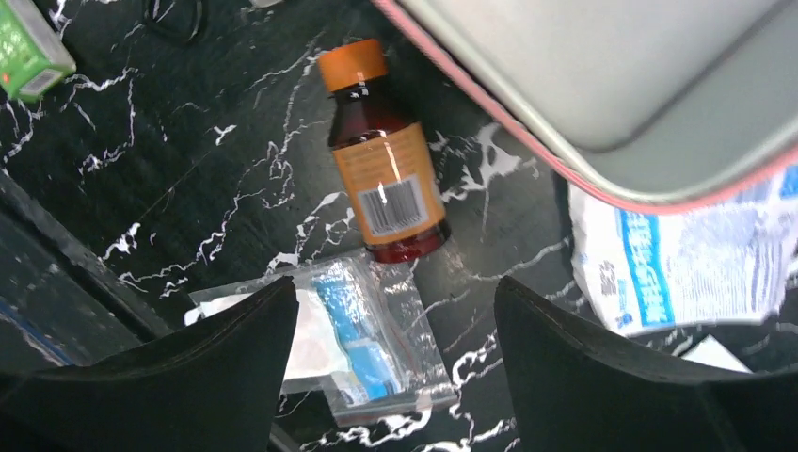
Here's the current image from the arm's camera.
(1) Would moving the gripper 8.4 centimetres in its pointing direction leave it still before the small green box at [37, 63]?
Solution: Yes
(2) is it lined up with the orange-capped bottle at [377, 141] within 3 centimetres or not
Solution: Yes
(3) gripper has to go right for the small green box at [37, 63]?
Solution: No
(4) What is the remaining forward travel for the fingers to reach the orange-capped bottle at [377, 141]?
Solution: 58 millimetres
